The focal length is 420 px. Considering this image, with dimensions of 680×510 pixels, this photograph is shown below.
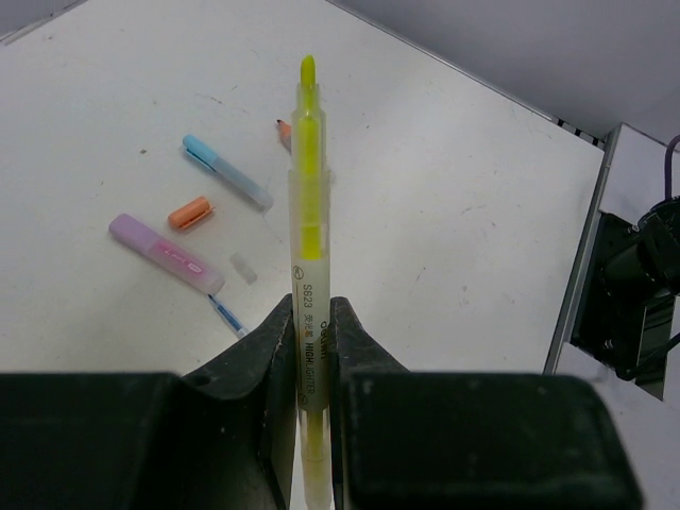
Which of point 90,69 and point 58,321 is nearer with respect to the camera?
point 58,321

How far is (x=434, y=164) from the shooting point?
0.52 metres

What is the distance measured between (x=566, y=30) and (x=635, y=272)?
349 millimetres

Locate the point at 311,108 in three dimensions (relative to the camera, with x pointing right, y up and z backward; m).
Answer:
(-0.004, 0.033, -0.092)

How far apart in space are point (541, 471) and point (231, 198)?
1.440ft

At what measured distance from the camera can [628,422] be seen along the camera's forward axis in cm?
41.5

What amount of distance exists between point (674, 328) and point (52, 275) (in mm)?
660

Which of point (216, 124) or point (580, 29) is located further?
point (580, 29)

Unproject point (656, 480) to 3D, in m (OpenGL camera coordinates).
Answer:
(0.308, -0.211, -0.394)

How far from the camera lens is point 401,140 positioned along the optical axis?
1.743ft

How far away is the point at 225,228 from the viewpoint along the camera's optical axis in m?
0.43

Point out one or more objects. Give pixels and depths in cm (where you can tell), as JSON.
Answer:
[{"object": "blue pen", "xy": [226, 316], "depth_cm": 38.4}, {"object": "orange cap", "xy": [191, 213], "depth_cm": 40.8}, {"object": "pink marker", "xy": [167, 253], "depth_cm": 38.7}, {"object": "small clear cap", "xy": [243, 268]}, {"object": "light blue marker", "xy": [226, 170], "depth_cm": 44.0}, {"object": "uncapped yellow highlighter", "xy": [308, 202], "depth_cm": 9.7}]

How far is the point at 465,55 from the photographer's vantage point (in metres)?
0.65

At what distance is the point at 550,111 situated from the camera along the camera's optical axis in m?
0.65

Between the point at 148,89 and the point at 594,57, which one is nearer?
the point at 148,89

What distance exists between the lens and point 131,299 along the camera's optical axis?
376mm

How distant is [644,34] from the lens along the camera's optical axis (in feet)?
1.73

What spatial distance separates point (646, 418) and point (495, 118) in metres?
0.41
